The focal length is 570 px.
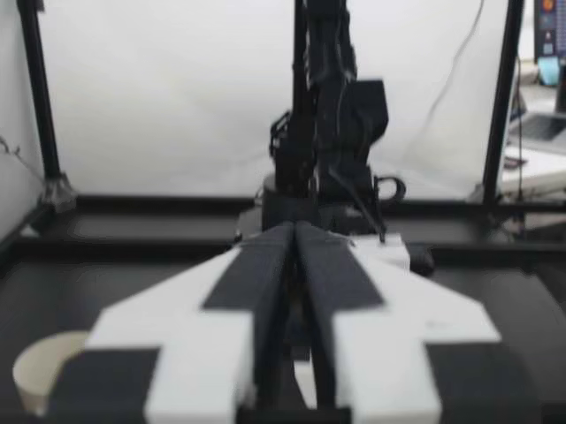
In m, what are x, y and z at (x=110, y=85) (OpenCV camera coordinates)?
(-0.278, -0.181, 0.825)

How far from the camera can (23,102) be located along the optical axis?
0.781m

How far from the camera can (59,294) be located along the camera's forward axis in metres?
0.653

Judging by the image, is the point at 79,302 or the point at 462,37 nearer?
the point at 79,302

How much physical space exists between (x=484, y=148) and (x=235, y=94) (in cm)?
40.0

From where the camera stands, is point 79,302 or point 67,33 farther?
point 67,33

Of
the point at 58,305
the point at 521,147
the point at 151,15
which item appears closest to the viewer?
the point at 58,305

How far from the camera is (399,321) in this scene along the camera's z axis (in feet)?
0.216

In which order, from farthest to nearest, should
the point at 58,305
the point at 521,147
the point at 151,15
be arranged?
the point at 521,147 > the point at 151,15 > the point at 58,305

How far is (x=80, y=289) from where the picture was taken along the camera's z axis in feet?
2.176

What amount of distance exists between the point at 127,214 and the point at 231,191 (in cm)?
16.1

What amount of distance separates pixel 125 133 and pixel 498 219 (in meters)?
0.577

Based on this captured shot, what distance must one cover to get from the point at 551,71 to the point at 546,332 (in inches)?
46.39

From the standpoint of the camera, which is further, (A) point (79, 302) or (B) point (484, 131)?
(B) point (484, 131)

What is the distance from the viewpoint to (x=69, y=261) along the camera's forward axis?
72.5 centimetres

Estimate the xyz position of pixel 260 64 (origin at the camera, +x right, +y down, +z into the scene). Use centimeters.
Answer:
(-5.8, -21.1, 82.3)

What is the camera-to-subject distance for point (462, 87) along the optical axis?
0.862 m

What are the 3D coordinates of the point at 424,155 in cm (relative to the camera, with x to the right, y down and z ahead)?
(19.8, -8.6, 90.3)

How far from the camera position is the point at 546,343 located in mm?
571

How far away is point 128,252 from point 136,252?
0.41 inches

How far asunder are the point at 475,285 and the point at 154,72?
532mm

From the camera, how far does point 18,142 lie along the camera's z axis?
0.769 metres

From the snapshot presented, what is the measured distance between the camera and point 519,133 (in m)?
1.202
